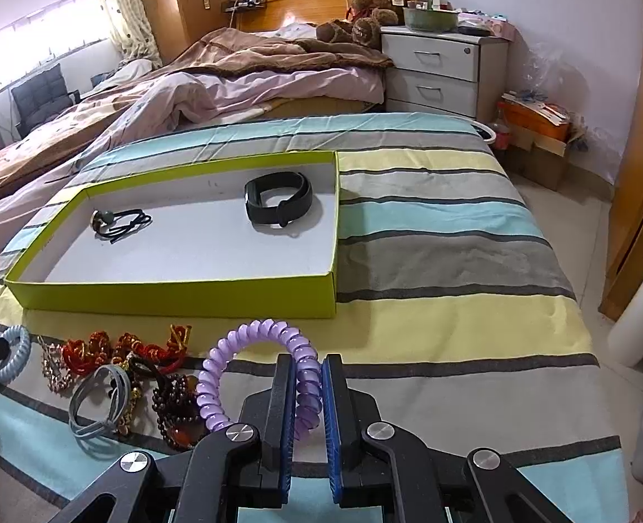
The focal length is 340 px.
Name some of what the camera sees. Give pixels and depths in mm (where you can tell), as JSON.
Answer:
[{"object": "lime green box", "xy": [175, 290], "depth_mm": 179}, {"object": "black wristband", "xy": [279, 196]}, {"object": "purple spiral hair tie", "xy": [253, 351]}, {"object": "nightstand", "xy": [442, 68], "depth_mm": 1033}, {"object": "grey-blue hair tie", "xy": [96, 401]}, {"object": "charm", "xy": [122, 226], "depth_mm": 272}]

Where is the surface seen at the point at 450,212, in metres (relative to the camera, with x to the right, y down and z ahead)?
(0.103, -0.040, 0.257)

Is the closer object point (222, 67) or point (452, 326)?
point (452, 326)

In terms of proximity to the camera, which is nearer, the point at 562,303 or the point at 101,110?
the point at 562,303

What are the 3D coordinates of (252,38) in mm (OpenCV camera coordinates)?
(-383, -1311, 1668)

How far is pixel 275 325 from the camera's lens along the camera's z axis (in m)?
0.136

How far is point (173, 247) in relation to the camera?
0.253 m

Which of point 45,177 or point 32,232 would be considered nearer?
point 32,232

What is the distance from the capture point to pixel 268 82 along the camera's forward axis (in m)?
0.969

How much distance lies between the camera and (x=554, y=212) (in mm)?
1099

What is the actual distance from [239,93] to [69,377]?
96.5 centimetres

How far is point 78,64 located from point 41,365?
3053 mm

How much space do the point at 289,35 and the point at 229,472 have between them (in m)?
1.992

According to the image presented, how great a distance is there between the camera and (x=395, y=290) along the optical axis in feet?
0.662

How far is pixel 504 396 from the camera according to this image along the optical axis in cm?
14.3

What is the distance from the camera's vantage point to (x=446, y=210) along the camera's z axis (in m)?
0.260

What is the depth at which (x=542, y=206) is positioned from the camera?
3.703 ft

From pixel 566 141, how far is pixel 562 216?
12.97 inches
